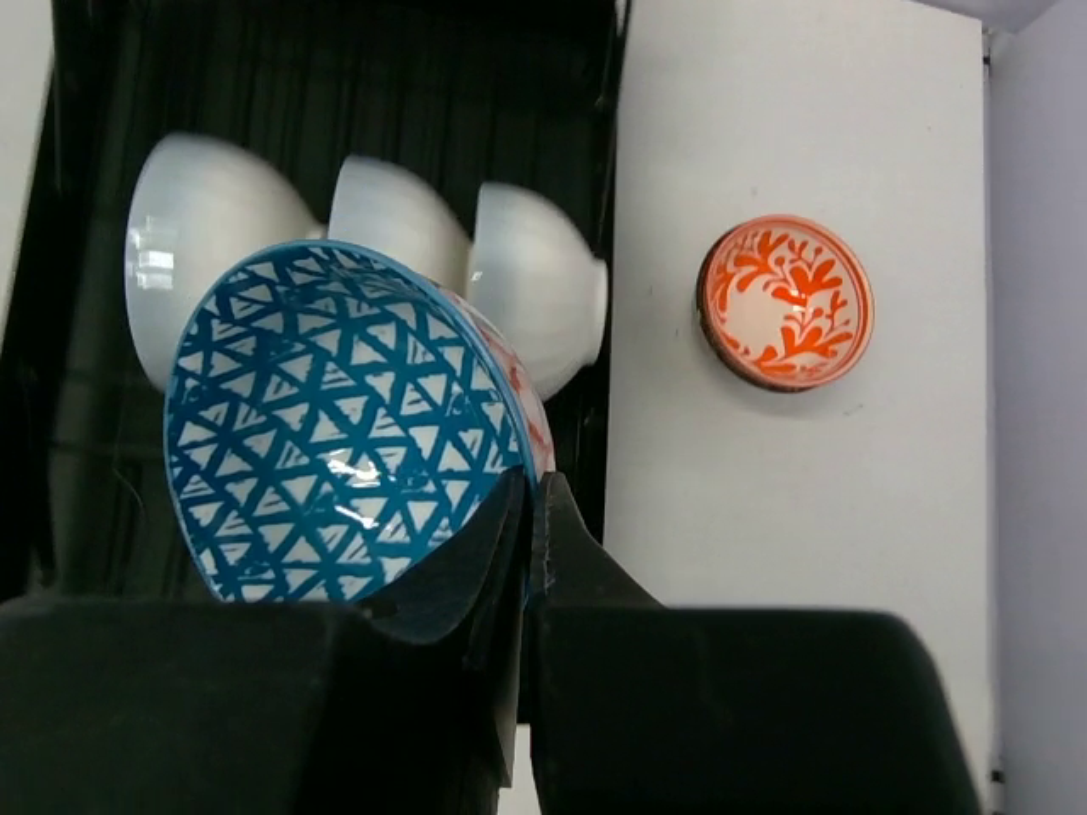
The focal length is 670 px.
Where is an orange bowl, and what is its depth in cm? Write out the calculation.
Position in the image: (787, 309)
Edges: (744, 223), (825, 384)
Size in pixels = √((825 - 744)² + (384 - 223)²) = 180 px
True size ≈ 11.6 cm
Depth = focal length · true size / size in pixels = 670 · 11.6 / 180 = 43.2 cm
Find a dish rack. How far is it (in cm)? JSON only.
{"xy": [469, 92], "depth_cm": 42.9}
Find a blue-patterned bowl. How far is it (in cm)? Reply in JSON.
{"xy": [345, 423], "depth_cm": 21.1}
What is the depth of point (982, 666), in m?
0.50
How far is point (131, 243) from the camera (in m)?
0.26
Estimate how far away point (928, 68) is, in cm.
56.0
